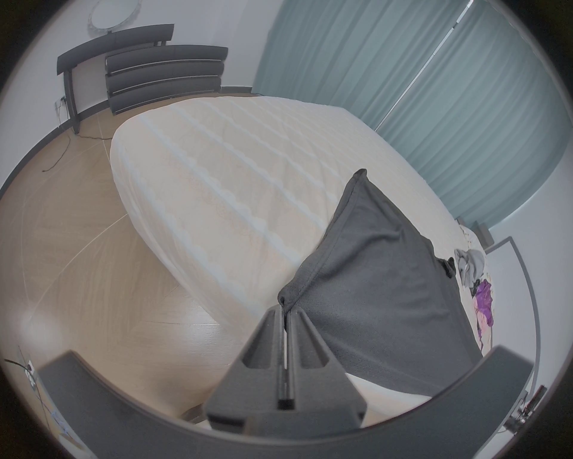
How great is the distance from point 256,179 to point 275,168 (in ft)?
0.16

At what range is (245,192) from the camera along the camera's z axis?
205mm

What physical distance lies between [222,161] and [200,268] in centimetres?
16.3

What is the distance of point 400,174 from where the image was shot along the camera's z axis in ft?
1.93

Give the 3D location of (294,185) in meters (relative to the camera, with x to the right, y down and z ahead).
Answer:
(0.014, -0.072, 0.247)

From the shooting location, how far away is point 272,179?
23.5 cm

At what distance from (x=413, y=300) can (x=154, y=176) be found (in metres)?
0.44

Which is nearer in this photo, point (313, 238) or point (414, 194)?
point (313, 238)

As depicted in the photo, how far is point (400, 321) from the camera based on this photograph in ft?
0.55

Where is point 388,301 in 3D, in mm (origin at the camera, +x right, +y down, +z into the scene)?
(143, 100, 179)

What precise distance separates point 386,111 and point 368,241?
5.194ft

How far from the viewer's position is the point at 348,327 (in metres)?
0.14

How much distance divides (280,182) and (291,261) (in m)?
0.12

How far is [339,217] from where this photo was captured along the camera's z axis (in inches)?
9.24

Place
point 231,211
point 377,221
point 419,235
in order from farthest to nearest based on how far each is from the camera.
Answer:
point 419,235, point 377,221, point 231,211

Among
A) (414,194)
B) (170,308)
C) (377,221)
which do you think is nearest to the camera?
(377,221)

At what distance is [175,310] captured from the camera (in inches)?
15.72

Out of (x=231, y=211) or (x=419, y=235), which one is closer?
(x=231, y=211)

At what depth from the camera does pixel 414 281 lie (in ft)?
0.74

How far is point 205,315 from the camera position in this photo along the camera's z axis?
0.43 meters

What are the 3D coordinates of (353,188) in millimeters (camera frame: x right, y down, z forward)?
(137, -84, 292)

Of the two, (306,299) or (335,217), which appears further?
(335,217)

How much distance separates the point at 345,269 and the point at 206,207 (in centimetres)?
18.7
